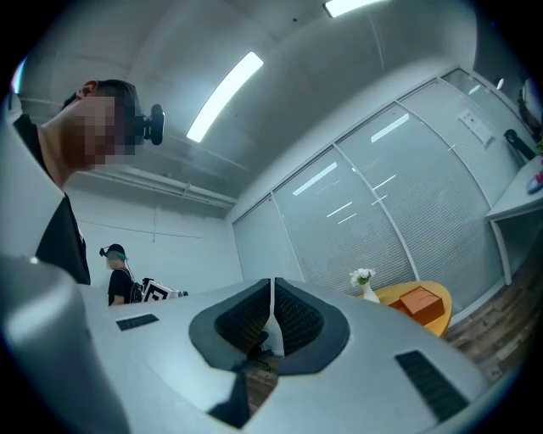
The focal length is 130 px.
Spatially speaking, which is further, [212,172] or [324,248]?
[212,172]

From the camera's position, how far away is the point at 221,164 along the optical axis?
2.44 metres

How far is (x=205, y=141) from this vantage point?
199.4 cm

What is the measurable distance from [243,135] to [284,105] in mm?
926

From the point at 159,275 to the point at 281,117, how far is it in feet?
10.51

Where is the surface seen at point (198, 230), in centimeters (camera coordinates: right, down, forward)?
(-131.3, 24.8, 208.0)

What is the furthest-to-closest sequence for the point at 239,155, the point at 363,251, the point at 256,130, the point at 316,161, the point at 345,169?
the point at 239,155 > the point at 256,130 > the point at 316,161 > the point at 345,169 > the point at 363,251

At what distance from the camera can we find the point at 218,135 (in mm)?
1984

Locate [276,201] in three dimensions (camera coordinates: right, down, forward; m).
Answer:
(0.056, -0.216, 1.851)

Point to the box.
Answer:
(422,301)

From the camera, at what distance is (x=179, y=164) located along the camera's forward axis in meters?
2.07

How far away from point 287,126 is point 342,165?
128.8 centimetres

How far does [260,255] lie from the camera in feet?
6.06

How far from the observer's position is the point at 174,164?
2043 mm

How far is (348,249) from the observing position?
1.15 metres

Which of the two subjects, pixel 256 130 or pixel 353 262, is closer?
pixel 353 262

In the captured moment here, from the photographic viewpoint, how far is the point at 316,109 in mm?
1645

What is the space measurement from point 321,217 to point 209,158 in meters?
2.30
